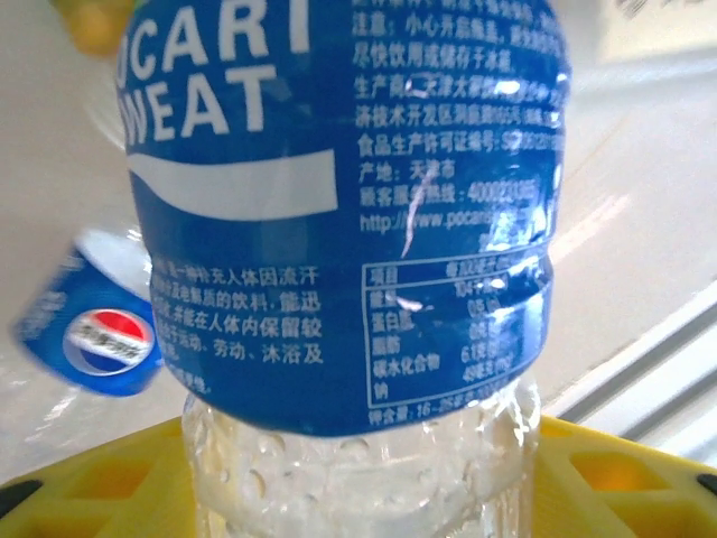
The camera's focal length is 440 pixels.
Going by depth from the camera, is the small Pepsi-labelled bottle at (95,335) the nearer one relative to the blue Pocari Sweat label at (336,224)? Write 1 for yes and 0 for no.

0

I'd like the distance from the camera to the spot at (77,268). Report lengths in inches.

Approx. 6.2 in.

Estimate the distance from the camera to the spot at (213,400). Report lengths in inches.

Approx. 2.6 in.

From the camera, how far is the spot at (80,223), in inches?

Approx. 8.2 in.

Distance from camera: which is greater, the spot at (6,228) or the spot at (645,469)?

The spot at (6,228).

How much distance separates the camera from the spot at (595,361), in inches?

Approx. 8.7 in.

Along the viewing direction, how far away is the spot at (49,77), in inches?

Approx. 7.7 in.

